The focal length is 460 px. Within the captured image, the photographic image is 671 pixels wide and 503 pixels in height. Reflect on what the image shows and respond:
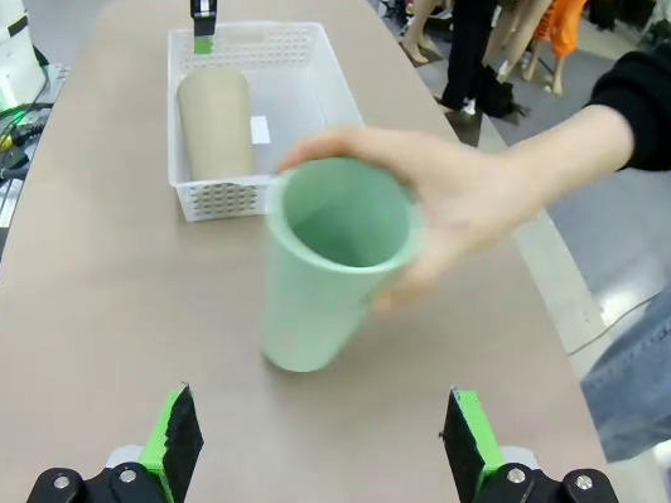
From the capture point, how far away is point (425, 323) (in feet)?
1.461

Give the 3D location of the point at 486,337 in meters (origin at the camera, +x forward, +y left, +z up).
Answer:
(0.445, -0.154, -0.087)

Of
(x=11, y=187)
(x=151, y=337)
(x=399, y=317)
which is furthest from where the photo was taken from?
(x=11, y=187)

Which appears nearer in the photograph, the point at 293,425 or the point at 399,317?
the point at 293,425

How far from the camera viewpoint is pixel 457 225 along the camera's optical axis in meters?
0.237

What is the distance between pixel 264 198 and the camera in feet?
1.536

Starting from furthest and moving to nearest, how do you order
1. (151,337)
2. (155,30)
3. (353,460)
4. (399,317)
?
(155,30), (399,317), (151,337), (353,460)

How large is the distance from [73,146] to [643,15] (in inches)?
244.96

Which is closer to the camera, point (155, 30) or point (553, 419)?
point (553, 419)

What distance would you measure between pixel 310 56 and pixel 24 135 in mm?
553

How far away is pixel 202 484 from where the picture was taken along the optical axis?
0.320 metres

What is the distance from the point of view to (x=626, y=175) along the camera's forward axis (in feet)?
7.428

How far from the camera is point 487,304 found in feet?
1.543

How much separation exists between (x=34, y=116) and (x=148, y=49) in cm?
28.3

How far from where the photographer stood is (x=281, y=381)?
15.21 inches

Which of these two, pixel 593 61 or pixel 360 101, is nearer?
pixel 360 101

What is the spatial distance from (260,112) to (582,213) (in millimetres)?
1849

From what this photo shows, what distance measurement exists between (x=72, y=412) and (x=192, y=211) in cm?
23.2

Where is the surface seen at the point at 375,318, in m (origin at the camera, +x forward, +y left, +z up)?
(0.439, -0.039, -0.065)

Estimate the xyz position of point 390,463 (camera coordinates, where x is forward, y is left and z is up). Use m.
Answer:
(0.356, -0.047, -0.178)

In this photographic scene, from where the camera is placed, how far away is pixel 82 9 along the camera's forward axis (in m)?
2.579

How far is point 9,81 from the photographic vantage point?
0.695m

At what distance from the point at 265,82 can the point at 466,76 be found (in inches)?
66.47
